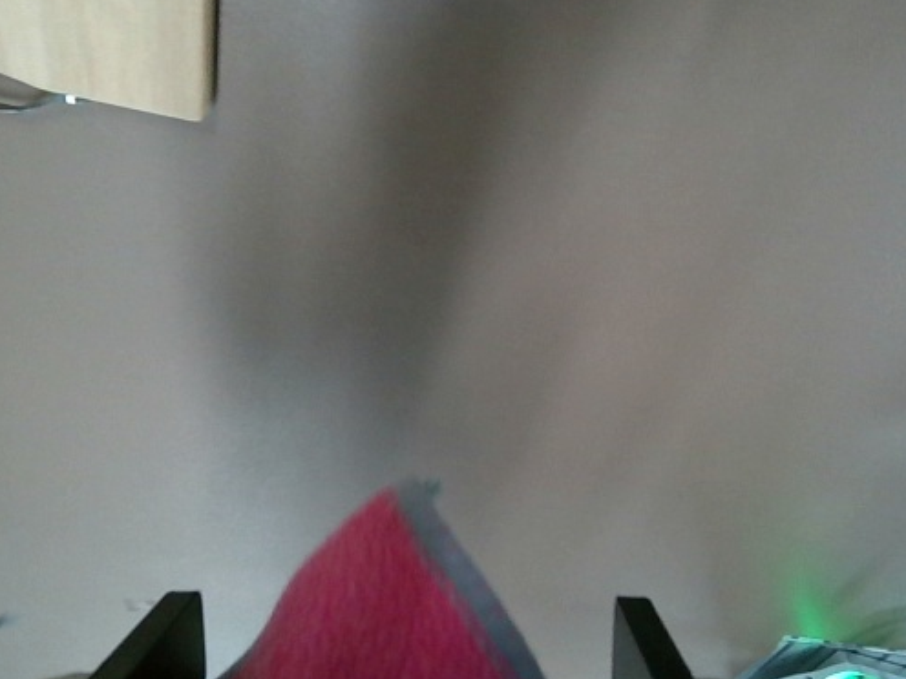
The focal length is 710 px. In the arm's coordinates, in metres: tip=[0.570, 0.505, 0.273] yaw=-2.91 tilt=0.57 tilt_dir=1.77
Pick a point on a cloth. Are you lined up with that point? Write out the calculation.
Cloth: at (391, 661)
Going straight down, the gripper lands at: (443, 143)
Gap right in the picture ≈ -0.002 m
Gap up in the picture ≈ 0.016 m, ignoring height (the point only appears below the landing spot because of the viewpoint)
Picture right, in the arm's axes = (cos(yaw), sin(yaw)) = (cos(-2.91), sin(-2.91)) = (-0.973, -0.230)
Picture up, in the arm's axes = (-sin(yaw), cos(yaw)) = (0.230, -0.973)
Move = gap right · picture right + gap up · picture up = -0.002 · (-0.973, -0.230) + 0.016 · (0.230, -0.973) = (0.006, -0.015) m
Goal = tip + move = (0.570, 0.505) + (0.006, -0.015) = (0.576, 0.490) m
Length of the move = √(0.006² + (-0.015)²) = 0.016 m
Lined up (within 0.02 m)? 0.016 < 0.02, so yes
